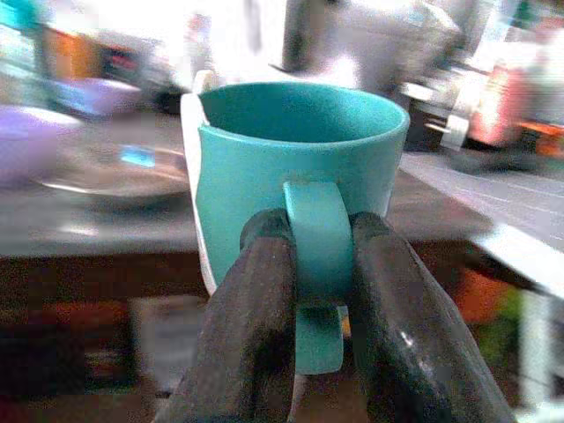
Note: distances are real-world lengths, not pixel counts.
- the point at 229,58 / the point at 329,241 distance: 28 in
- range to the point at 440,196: 19 in
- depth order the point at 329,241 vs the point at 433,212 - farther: the point at 433,212
